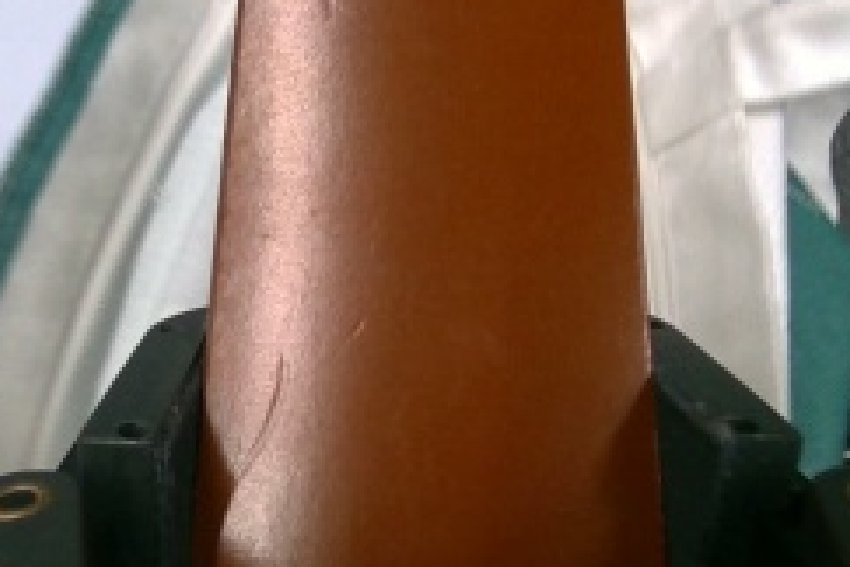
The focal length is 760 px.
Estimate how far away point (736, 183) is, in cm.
18.4
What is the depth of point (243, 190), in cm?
8.9
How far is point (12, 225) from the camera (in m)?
0.16
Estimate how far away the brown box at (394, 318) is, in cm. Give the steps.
Physical size ≈ 4.8 cm
Endpoints: (211, 318), (645, 318)
Size in pixels = 645 − 211 = 434 px
Distance = focal length × physical size ÷ size in pixels = 760 × 4.8 ÷ 434 = 8.4 cm
